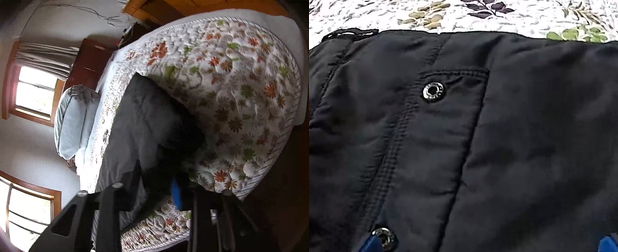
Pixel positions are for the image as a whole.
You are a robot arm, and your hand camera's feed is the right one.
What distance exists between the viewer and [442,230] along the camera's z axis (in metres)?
0.13

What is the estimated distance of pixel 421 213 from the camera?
0.14 m

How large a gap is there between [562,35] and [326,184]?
0.32 m

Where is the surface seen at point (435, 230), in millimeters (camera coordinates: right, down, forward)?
(-15, 51, 133)

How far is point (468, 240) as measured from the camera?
0.13 metres

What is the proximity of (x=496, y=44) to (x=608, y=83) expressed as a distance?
8.4 centimetres

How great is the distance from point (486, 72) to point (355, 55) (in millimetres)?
99

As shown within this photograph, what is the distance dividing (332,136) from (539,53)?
5.85 inches

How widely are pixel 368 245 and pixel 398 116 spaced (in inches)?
3.52

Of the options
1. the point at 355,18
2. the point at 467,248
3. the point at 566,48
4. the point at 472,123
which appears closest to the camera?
the point at 467,248

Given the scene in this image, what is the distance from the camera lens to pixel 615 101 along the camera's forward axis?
0.564ft

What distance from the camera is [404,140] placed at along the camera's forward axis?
16.4 centimetres

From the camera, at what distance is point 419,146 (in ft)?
0.53

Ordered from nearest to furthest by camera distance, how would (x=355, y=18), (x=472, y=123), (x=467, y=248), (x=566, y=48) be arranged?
(x=467, y=248) → (x=472, y=123) → (x=566, y=48) → (x=355, y=18)

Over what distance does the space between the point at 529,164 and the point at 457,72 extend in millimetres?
77

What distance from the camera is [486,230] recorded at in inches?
5.12

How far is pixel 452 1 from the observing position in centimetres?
41.4

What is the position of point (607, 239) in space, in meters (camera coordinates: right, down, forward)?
(0.057, 0.044, 0.096)

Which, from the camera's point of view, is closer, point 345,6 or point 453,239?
point 453,239

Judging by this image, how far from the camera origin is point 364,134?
16.9 centimetres

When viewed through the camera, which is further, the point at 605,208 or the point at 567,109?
the point at 567,109

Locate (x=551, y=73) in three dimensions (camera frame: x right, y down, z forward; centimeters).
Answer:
(5.8, -3.6, 18.3)

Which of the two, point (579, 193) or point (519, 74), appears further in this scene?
point (519, 74)
